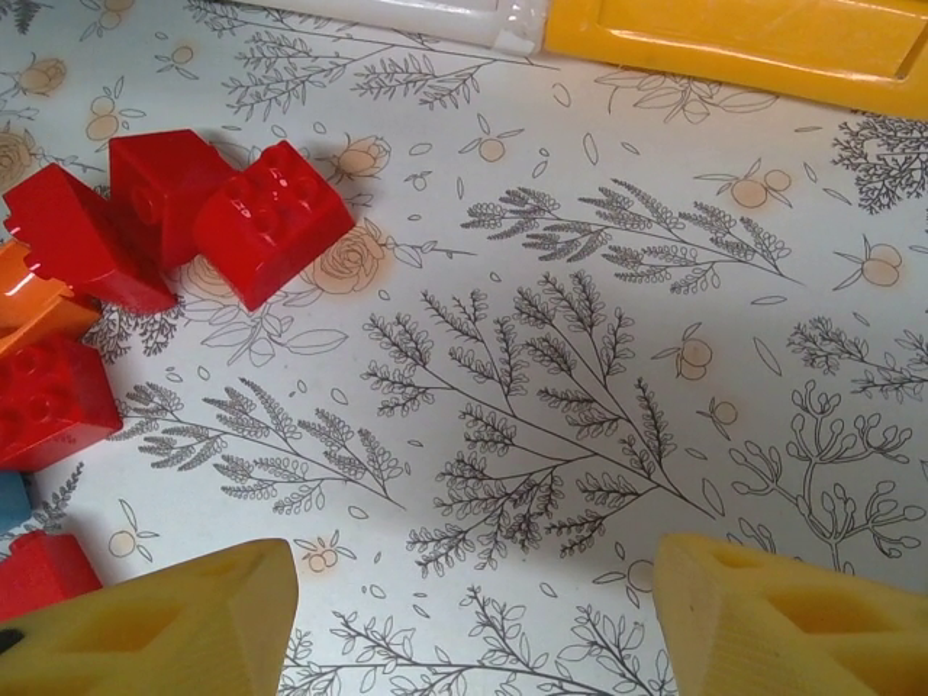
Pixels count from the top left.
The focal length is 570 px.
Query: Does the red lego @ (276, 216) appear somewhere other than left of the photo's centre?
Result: no
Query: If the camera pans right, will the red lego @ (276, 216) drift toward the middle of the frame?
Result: no
